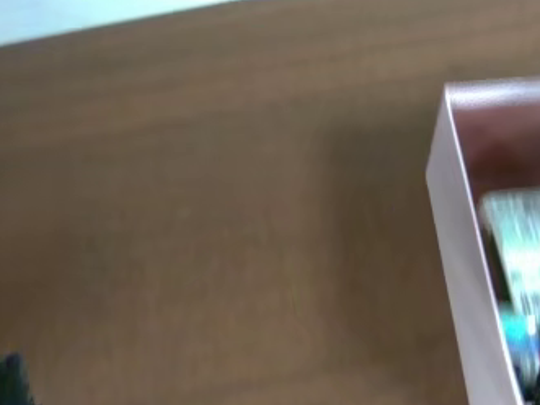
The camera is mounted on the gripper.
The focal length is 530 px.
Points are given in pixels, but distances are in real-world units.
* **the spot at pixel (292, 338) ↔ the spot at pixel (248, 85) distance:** 235 mm
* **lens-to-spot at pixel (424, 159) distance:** 409 mm
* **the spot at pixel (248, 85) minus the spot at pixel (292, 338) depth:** 127 mm
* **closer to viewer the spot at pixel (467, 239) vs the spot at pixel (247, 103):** the spot at pixel (467, 239)
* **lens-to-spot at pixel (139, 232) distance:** 411 mm
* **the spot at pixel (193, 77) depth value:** 492 mm
